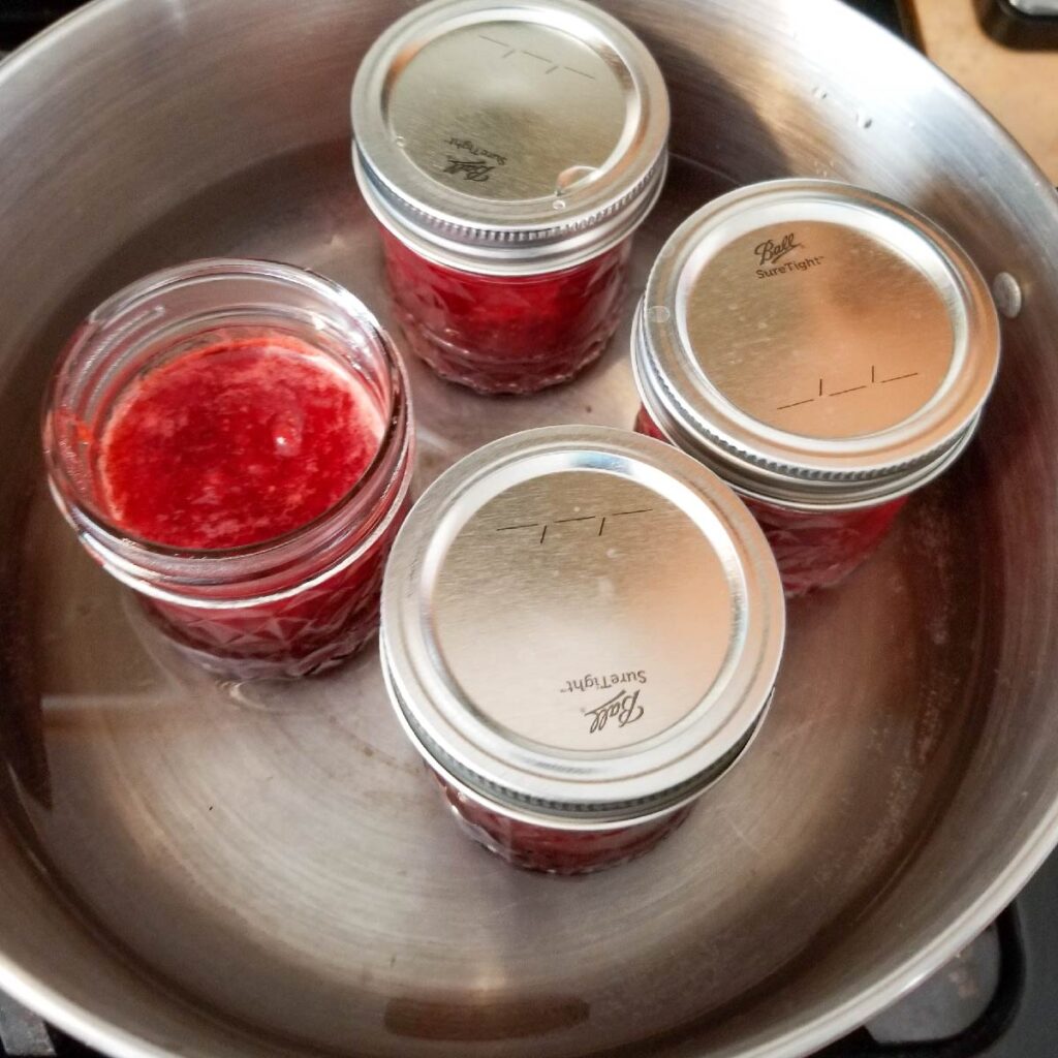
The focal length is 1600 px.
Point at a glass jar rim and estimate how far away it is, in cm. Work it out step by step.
Location: (220, 273)
Endpoints: (42, 432), (395, 349)
Apparent span = √((395 - 42)² + (432 - 349)²) = 363 px
Real span ≈ 6.5 cm
Distance = focal length × real span / apparent span = 1600 × 6.5 / 363 = 28.7 cm
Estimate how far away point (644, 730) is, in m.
0.249
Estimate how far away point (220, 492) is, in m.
0.285
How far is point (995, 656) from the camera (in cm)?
29.6
